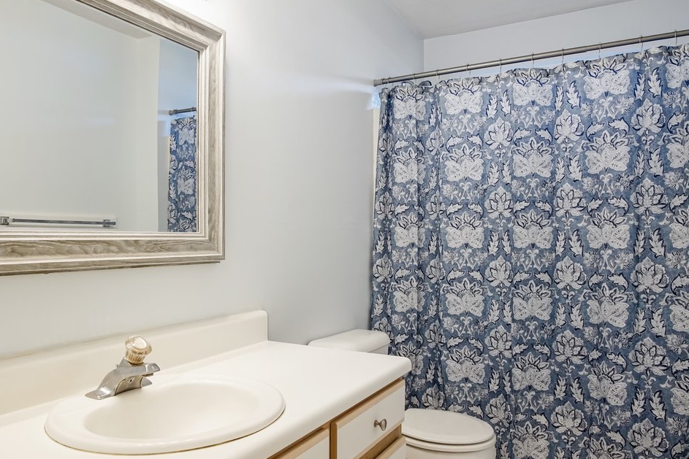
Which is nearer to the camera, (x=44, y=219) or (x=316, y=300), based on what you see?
(x=44, y=219)

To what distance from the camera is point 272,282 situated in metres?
1.93

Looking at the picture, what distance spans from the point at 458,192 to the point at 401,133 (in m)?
0.41

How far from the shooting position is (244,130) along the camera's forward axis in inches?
70.8

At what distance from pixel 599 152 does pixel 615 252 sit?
0.41 metres

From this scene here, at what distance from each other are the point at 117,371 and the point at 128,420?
11 cm

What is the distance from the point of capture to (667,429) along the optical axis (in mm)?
2157

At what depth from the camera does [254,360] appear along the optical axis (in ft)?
5.03

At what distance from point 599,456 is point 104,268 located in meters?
2.09

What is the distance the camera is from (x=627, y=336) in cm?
223

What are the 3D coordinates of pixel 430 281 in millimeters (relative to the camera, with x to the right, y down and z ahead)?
(408, 248, 2586)

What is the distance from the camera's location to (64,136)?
1.22m

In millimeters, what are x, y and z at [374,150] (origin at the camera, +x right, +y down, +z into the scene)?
(150, -404, 2774)

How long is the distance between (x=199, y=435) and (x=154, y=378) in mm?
466

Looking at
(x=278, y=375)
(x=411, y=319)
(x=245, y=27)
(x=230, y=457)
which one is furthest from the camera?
(x=411, y=319)

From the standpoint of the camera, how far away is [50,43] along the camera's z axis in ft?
3.93

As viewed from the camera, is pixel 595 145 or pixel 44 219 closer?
pixel 44 219

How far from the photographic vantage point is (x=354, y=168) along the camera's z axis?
2.59 m

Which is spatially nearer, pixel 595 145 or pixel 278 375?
pixel 278 375

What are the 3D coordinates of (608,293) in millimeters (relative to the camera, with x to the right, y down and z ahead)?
(1069, 262, 2252)

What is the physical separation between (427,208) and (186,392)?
1.62 m

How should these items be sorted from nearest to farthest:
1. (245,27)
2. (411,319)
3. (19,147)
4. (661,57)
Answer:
1. (19,147)
2. (245,27)
3. (661,57)
4. (411,319)

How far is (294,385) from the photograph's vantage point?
129 cm
